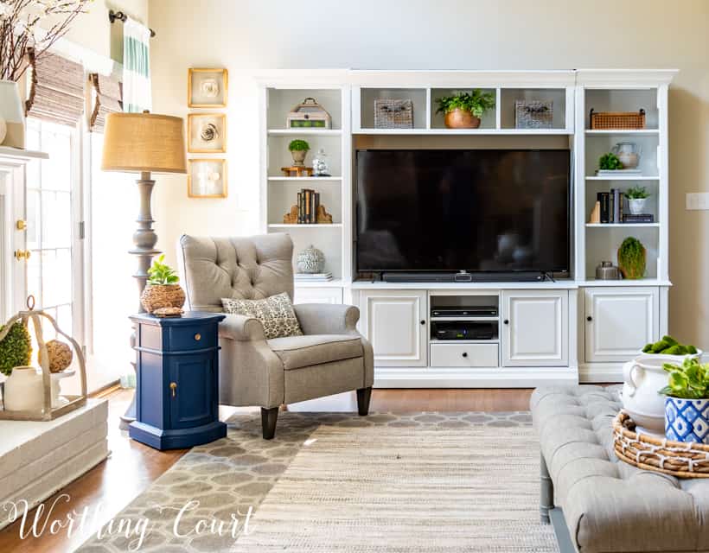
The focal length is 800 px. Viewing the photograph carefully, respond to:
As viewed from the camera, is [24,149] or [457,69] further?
[457,69]

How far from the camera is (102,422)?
351cm

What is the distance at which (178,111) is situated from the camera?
5922mm

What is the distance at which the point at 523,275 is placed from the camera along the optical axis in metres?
5.55

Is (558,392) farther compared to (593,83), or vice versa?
(593,83)

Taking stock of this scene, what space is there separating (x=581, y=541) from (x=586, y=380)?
3.84m

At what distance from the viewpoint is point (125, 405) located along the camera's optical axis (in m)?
4.73

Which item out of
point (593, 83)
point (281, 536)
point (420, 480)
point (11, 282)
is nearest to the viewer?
point (281, 536)

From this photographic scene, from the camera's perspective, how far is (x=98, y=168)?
509cm

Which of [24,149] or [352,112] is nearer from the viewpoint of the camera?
[24,149]

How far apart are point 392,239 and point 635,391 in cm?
352

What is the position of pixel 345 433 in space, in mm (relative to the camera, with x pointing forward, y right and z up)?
(4031, -46, -788)

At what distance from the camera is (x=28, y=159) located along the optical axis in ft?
11.0

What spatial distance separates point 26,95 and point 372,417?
2.46 metres

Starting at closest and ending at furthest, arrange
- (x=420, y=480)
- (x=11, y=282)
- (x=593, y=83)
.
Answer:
(x=420, y=480)
(x=11, y=282)
(x=593, y=83)

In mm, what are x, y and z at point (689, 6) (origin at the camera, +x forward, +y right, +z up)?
(5680, 2369, 1911)

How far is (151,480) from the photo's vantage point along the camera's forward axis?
3.29m

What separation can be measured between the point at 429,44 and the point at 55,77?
2674mm

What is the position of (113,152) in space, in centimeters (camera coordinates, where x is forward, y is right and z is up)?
(392, -118, 61)

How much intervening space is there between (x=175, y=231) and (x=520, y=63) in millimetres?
2796

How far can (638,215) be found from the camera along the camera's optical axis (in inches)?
215

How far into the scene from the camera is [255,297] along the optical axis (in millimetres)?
4484

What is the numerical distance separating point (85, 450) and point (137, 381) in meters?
0.63
